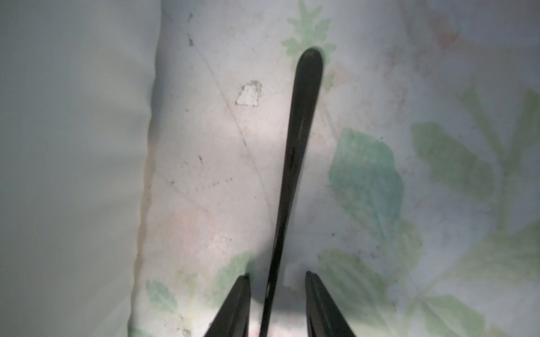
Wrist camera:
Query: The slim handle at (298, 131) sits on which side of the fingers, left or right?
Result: right
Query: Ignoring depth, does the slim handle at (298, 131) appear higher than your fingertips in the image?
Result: yes
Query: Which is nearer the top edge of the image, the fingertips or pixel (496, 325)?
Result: the fingertips
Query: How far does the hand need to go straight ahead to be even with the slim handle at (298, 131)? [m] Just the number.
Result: 0.021
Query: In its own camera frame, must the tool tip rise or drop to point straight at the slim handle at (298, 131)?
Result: up
